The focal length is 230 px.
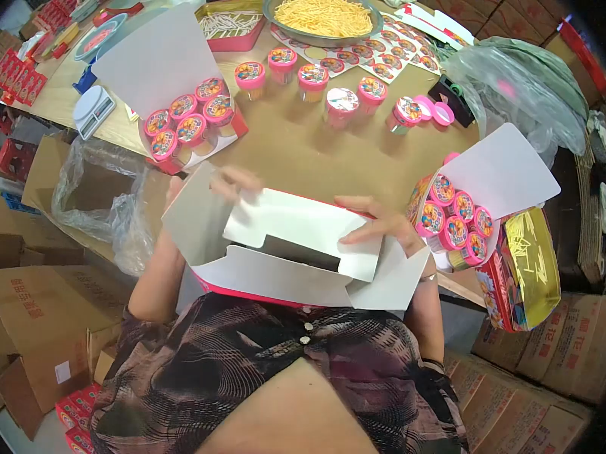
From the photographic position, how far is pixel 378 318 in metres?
0.226

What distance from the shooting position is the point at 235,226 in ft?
0.854

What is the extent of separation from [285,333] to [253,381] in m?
0.062

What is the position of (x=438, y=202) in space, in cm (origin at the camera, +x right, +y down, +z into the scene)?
(25.5, -4.7, 38.2)

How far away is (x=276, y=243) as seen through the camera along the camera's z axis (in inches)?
10.53

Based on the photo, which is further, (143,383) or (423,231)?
(423,231)

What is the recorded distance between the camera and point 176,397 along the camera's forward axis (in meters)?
0.126

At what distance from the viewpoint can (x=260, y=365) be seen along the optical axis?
173mm

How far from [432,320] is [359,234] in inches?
7.07

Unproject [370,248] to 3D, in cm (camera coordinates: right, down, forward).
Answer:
(8.7, 2.7, 28.9)

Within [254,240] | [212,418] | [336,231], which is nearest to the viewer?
[212,418]

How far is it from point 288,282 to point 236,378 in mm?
116

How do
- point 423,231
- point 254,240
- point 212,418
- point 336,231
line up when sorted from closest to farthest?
point 212,418
point 254,240
point 336,231
point 423,231

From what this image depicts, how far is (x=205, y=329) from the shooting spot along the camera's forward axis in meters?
0.189

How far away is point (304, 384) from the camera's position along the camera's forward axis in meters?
0.169

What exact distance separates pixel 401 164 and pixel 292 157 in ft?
0.793

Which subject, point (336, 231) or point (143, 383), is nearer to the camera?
point (143, 383)

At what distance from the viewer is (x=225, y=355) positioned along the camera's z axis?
17.0cm

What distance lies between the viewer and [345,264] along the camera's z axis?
0.287 meters

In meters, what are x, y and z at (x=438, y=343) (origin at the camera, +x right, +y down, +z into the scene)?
(0.221, 0.183, 0.295)

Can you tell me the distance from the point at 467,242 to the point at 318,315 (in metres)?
0.340

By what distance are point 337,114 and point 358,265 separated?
0.290 m
